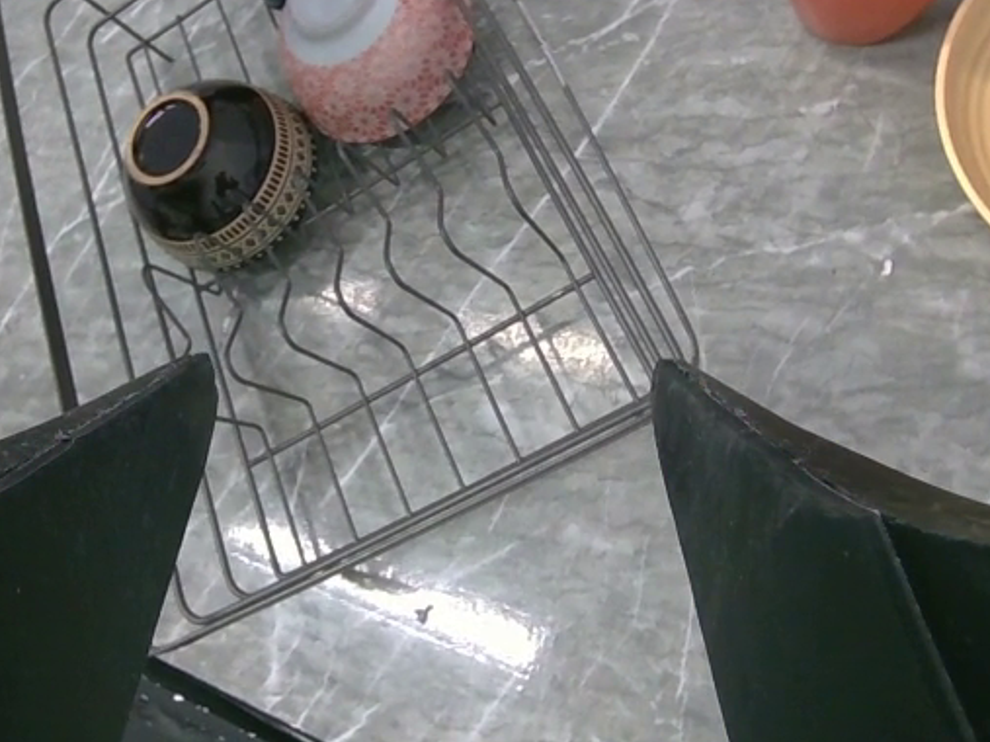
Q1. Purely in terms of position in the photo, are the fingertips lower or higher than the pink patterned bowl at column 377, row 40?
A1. Lower

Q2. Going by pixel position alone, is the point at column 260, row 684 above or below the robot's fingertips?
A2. Below

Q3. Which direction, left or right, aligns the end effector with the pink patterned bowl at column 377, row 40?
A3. Left

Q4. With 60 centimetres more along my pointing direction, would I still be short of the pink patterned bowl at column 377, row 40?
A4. No

